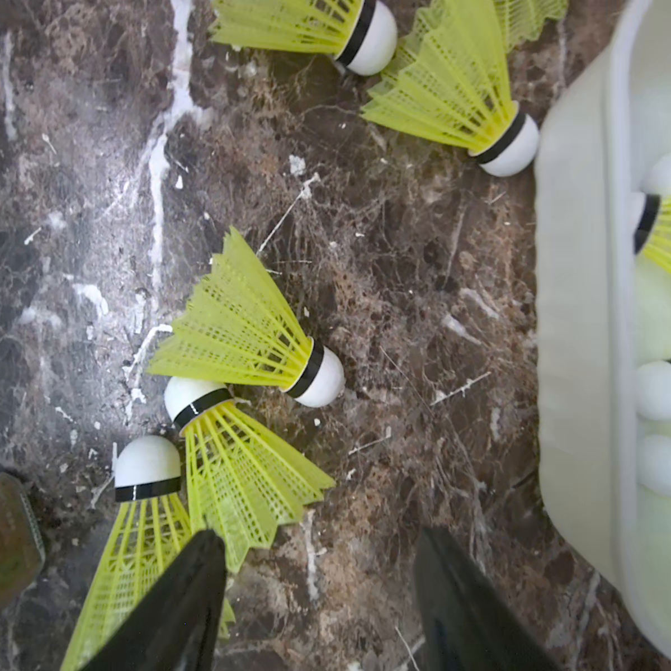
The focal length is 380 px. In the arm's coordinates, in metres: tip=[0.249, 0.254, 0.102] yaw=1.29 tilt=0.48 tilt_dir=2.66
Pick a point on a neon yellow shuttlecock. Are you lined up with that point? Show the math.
Neon yellow shuttlecock: at (253, 481)
Where the gripper would land: (308, 469)
Offset right in the image ~ -0.022 m
Offset up in the image ~ -0.001 m
Image right, in the arm's axes = (cos(yaw), sin(yaw)) = (cos(1.29), sin(1.29)) = (0.277, 0.961)
Image up, in the arm's axes = (-sin(yaw), cos(yaw)) = (-0.961, 0.277)
Move = offset right * image right + offset up * image up = -0.022 * (0.277, 0.961) + (-0.001) * (-0.961, 0.277) = (-0.005, -0.021) m
Goal = tip + move = (0.249, 0.254) + (-0.005, -0.021) = (0.244, 0.233) m
Length of the move = sqrt((-0.005)**2 + (-0.021)**2) = 0.022 m
Lined up (within 0.02 m)? 0.022 >= 0.02, so no
